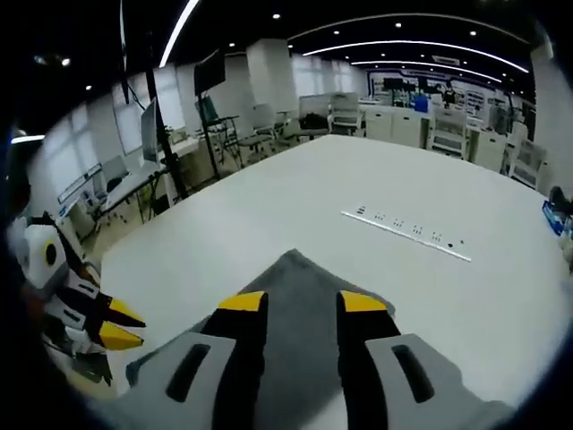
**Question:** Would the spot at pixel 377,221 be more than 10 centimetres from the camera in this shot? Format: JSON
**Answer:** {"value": true}

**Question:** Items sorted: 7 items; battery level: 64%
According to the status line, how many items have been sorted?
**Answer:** 7 items.

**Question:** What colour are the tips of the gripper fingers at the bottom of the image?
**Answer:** Yellow.

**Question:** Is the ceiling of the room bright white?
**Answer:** No, the ceiling is dark.

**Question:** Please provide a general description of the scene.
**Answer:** The view shows a large, light-coloured table in an office-like room, with a dark cloth and a long, narrow strip lying on it. Gripper fingers are visible at the bottom of the image, and another gripper appears at the left. Chairs, desks and screens stand in the background beneath a dark ceiling with curved strip lights.

